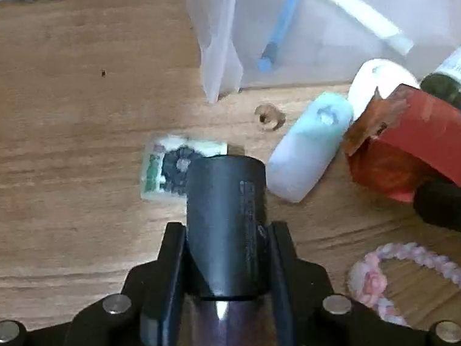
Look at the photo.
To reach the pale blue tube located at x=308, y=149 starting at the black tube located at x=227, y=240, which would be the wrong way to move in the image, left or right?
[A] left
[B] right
[A] left
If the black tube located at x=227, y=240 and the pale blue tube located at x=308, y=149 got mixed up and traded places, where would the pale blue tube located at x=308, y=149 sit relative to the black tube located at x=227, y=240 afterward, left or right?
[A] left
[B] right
[A] left
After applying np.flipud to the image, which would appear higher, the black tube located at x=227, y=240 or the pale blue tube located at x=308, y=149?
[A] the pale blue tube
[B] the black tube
[B] the black tube
